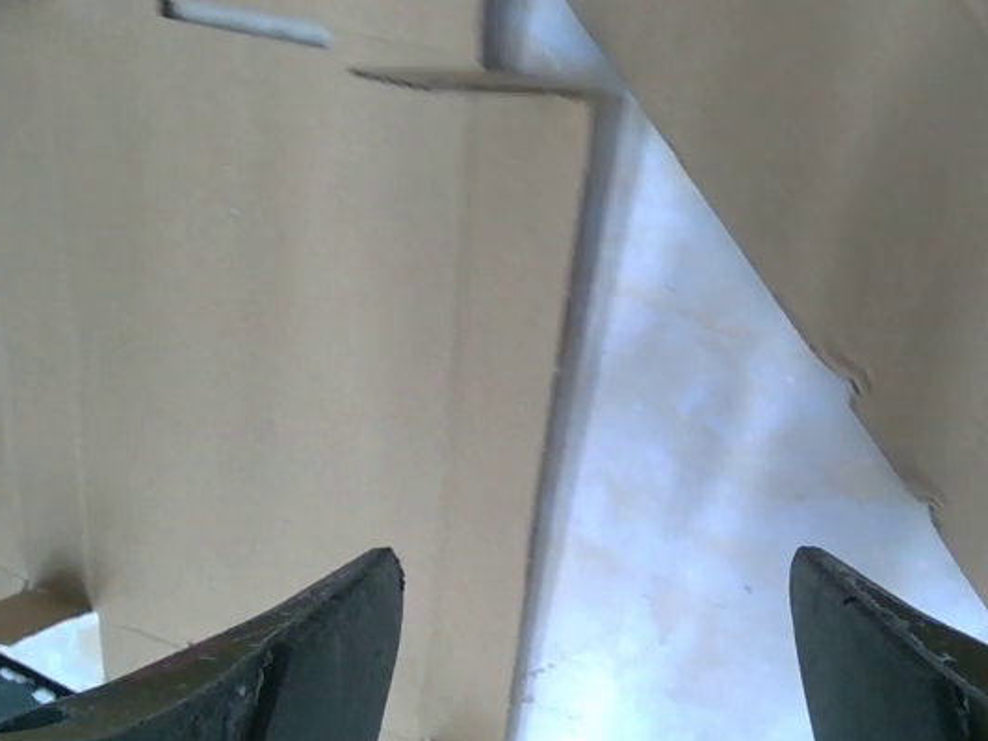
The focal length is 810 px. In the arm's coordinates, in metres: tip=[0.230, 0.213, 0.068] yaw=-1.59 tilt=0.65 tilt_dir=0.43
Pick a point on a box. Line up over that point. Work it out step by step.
Box: at (203, 249)
Spot straight below the gripper: (668, 474)
Offset right in the image ~ -0.133 m
Offset up in the image ~ 0.051 m
Image right, in the arm's axes = (cos(yaw), sin(yaw)) = (cos(-1.59), sin(-1.59)) = (-0.019, -1.000)
Image up, in the arm's axes = (-sin(yaw), cos(yaw)) = (1.000, -0.019)
Move = offset right * image right + offset up * image up = -0.133 * (-0.019, -1.000) + 0.051 * (1.000, -0.019) = (0.054, 0.132) m
Target = tip + move = (0.230, 0.213) + (0.054, 0.132) = (0.284, 0.345) m
Distance to move = sqrt(0.054**2 + 0.132**2) = 0.143 m
Lined up before moving (within 0.02 m)? 0.143 >= 0.02, so no
